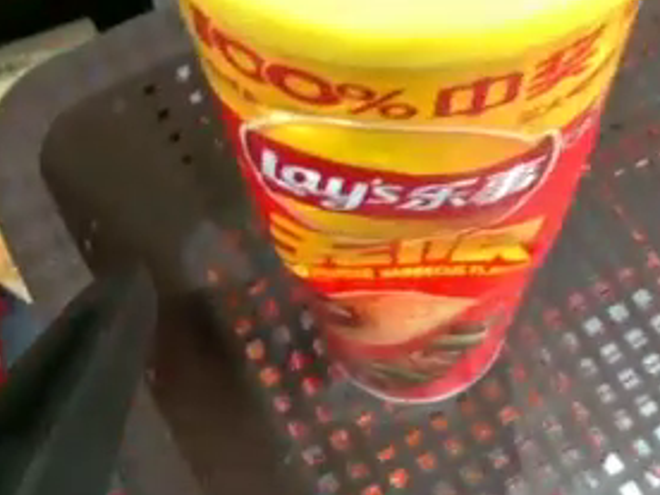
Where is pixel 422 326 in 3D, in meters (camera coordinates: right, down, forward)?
(0.024, 0.021, 0.204)

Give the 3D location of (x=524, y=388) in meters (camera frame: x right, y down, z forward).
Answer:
(0.073, 0.054, 0.289)

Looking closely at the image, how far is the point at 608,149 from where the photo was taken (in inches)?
12.90

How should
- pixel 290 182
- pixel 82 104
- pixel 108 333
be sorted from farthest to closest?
pixel 82 104 → pixel 290 182 → pixel 108 333

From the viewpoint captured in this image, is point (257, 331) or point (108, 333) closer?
point (108, 333)

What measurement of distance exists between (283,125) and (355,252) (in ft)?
0.149

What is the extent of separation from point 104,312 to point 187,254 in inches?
7.21

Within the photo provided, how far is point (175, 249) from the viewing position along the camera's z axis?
0.290 metres

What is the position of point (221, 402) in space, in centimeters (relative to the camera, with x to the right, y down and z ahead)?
(-3.7, 5.3, 26.5)

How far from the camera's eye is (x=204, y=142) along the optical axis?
0.902 feet

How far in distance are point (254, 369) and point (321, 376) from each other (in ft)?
0.082

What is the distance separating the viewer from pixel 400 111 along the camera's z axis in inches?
4.50

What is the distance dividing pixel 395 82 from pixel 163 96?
168 millimetres

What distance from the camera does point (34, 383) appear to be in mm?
95

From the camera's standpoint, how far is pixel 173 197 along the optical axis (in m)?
0.278

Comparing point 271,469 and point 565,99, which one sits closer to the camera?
point 565,99

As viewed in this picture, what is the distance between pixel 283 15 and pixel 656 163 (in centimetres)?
26.5

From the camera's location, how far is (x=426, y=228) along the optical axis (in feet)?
0.496

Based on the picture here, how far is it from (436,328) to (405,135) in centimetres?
9.8

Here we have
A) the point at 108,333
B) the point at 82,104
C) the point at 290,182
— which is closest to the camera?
the point at 108,333

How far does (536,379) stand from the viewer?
0.291 m

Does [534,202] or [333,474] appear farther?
[333,474]

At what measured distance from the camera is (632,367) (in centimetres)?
29.0
